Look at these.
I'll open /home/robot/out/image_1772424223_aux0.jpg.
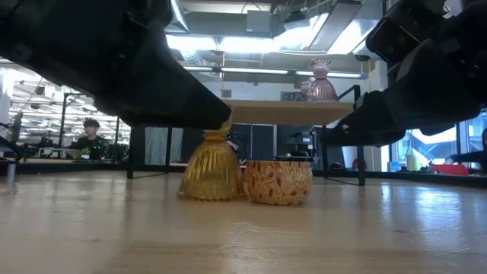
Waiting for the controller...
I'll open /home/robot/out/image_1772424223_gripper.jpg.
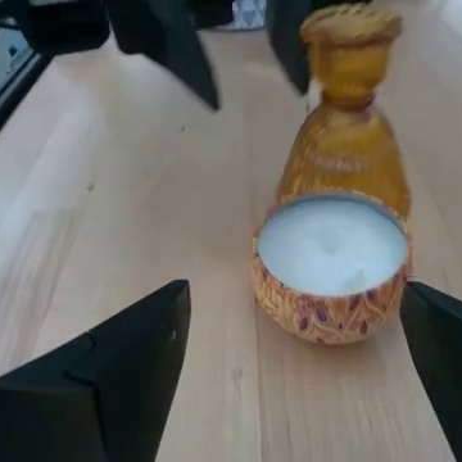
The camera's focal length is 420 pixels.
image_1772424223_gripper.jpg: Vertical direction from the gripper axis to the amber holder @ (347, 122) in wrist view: up
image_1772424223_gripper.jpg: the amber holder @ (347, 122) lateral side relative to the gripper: right
